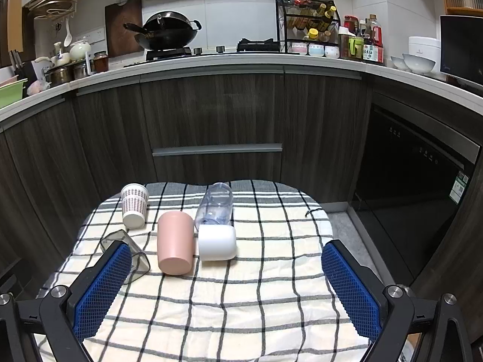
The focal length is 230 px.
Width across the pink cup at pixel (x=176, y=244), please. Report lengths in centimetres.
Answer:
About 6.7 centimetres.
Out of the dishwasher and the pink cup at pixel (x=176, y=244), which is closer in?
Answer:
It looks like the pink cup is nearer.
